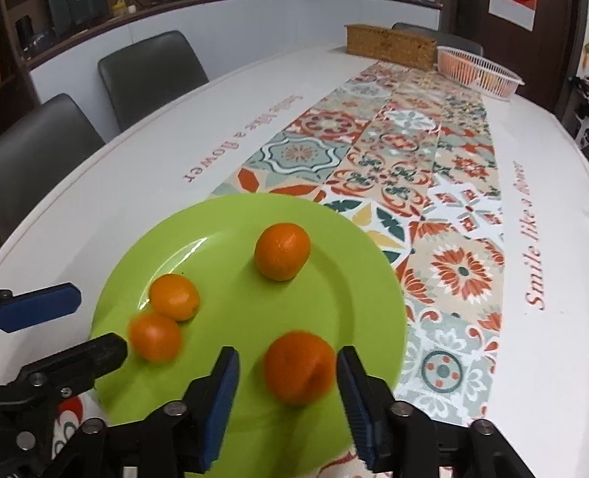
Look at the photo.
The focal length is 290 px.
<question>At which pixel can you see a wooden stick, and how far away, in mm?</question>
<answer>can't see any wooden stick</answer>
